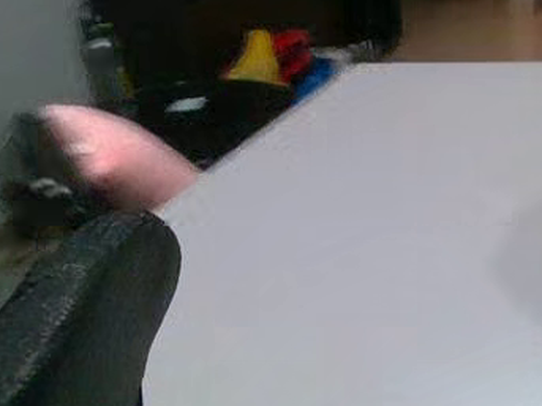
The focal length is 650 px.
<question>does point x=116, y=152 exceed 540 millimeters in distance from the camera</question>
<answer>yep</answer>
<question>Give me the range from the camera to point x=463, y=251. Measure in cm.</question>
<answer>Maybe 41.5 centimeters.</answer>
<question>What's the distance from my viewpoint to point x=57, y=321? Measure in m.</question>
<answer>Depth: 0.067 meters.</answer>
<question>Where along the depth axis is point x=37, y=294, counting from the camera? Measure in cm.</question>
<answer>Roughly 7.2 centimeters.</answer>
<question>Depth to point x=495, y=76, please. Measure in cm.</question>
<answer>78.9 centimeters from the camera.</answer>
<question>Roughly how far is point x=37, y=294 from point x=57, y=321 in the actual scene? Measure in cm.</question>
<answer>The distance is about 0.6 centimeters.</answer>
